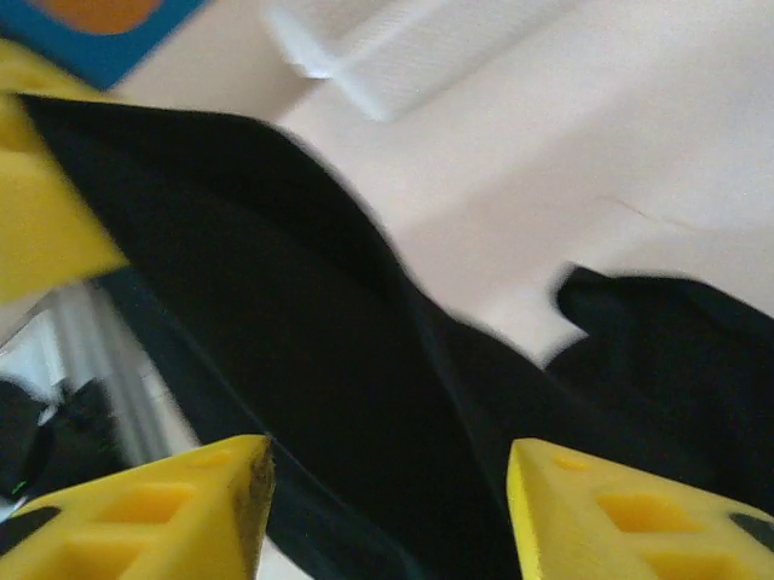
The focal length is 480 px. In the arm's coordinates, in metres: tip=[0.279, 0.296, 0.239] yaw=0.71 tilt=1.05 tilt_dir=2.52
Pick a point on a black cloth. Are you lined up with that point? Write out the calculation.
Black cloth: at (264, 286)
Going straight down, the gripper lands at: (539, 534)
Offset right in the image ≈ -0.024 m
Offset up in the image ≈ 0.036 m
Image right, in the arm's axes = (cos(yaw), sin(yaw)) = (cos(0.71), sin(0.71)) = (0.758, 0.652)
Image up, in the arm's axes = (-sin(yaw), cos(yaw)) = (-0.652, 0.758)
Move = offset right * image right + offset up * image up = -0.024 * (0.758, 0.652) + 0.036 * (-0.652, 0.758) = (-0.042, 0.012) m
Target = tip + move = (0.279, 0.296) + (-0.042, 0.012) = (0.237, 0.308) m
Distance to move = sqrt((-0.042)^2 + 0.012^2) = 0.044 m
Lined up (within 0.02 m)? 0.044 >= 0.02, so no
